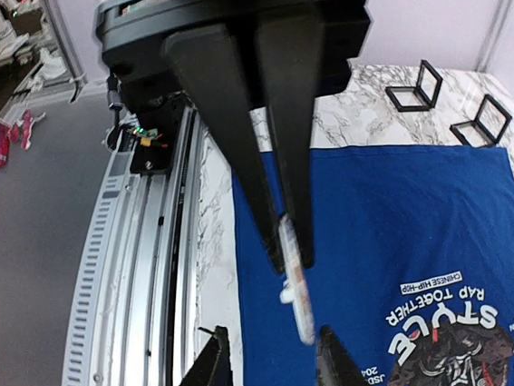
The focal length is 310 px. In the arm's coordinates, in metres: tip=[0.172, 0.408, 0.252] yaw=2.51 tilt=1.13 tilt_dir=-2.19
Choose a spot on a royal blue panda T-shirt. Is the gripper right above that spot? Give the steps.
Royal blue panda T-shirt: at (433, 276)
Going straight down, the gripper lands at: (277, 379)
Offset right in the picture ~ 0.190 m
Offset up in the picture ~ 0.098 m
Picture right, in the arm's axes = (cos(yaw), sin(yaw)) = (cos(2.51), sin(2.51)) = (-0.807, 0.590)
Picture up, in the arm's axes = (-sin(yaw), cos(yaw)) = (-0.590, -0.807)
Move = offset right * picture right + offset up * picture up = 0.190 * (-0.807, 0.590) + 0.098 * (-0.590, -0.807) = (-0.211, 0.033) m
Target = tip + move = (0.172, 0.408) + (-0.211, 0.033) = (-0.039, 0.441) m
Distance to move = sqrt((-0.211)**2 + 0.033**2) = 0.214 m
Lined up (within 0.02 m)? 0.214 >= 0.02, so no
